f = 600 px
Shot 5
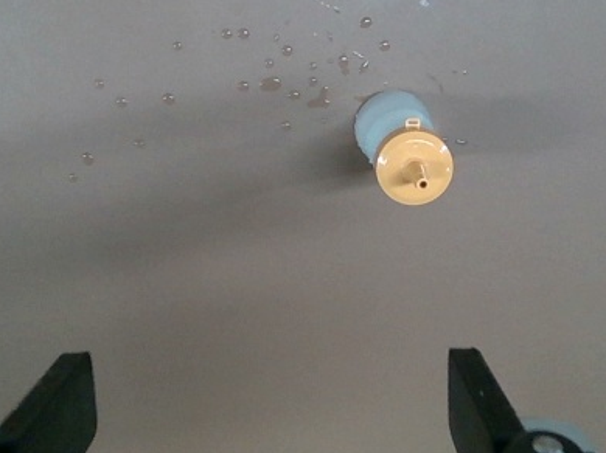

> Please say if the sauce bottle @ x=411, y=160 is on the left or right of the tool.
right
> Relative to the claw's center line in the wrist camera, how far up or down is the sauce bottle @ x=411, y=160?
1.6cm up
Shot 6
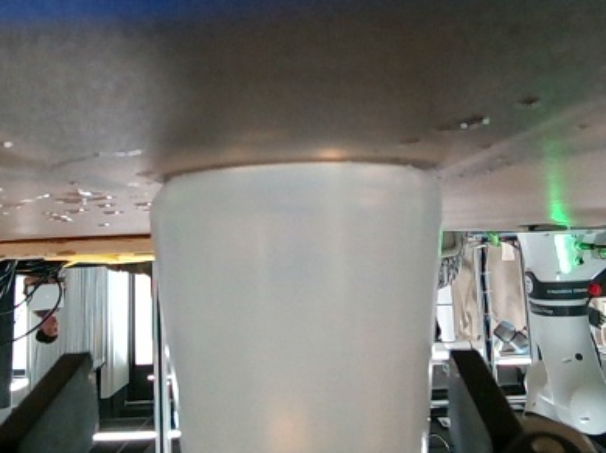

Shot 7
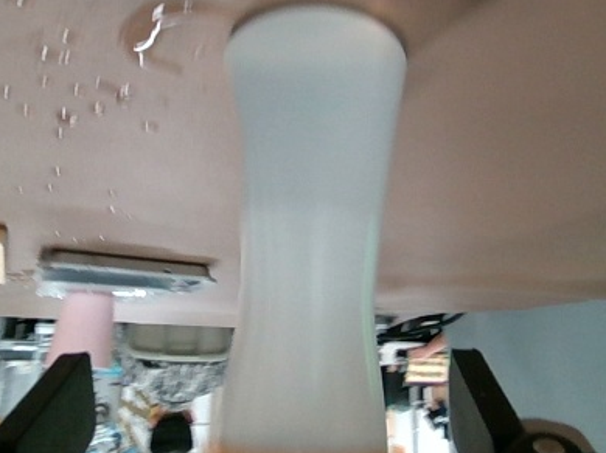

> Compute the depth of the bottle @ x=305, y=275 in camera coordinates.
18.4cm
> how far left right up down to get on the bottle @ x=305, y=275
0.9cm right and 1.5cm up
